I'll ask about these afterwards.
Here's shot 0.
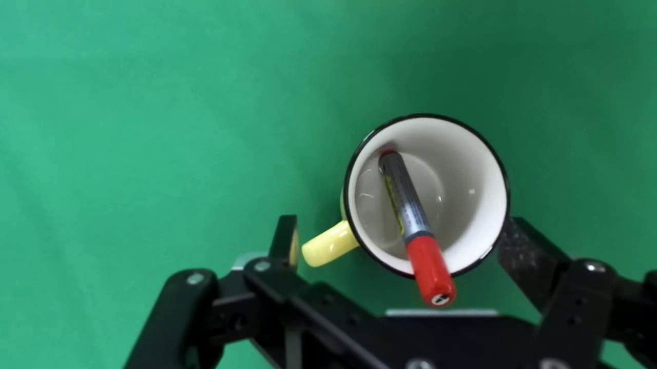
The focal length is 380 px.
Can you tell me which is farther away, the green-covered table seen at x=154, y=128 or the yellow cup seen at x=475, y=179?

The green-covered table

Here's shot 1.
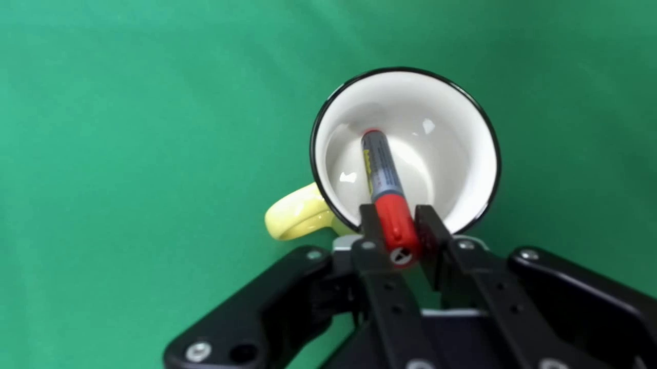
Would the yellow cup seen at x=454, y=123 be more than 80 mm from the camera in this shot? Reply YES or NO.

YES

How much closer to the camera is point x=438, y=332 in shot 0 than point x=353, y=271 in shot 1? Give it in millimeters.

29 mm

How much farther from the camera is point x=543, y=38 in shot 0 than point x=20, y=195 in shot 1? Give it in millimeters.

62 mm

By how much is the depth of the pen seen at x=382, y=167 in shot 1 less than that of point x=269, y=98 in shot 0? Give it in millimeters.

115 mm

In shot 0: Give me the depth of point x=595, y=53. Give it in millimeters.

319 mm

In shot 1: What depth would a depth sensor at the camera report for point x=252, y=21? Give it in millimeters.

294 mm

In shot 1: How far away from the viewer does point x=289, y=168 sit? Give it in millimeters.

269 mm

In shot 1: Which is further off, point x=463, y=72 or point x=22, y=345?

Point x=463, y=72

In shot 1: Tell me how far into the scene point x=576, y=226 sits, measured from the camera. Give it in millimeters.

269 mm

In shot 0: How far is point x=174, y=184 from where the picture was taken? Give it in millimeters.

286 mm

